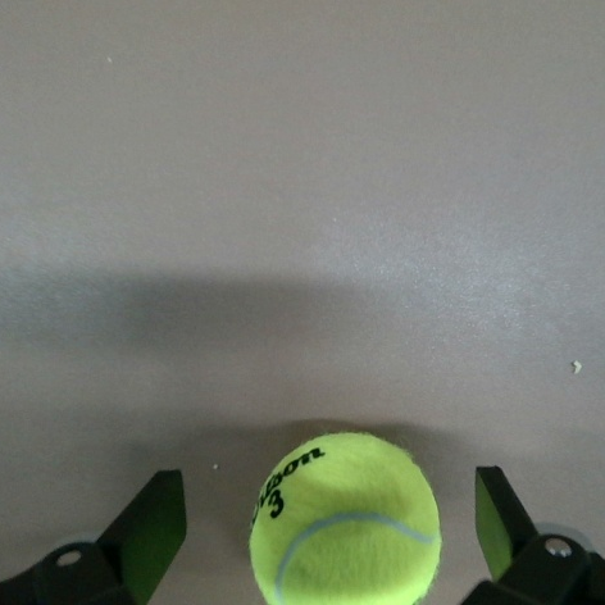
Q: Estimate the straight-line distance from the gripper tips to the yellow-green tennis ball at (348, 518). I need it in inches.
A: 0.6 inches
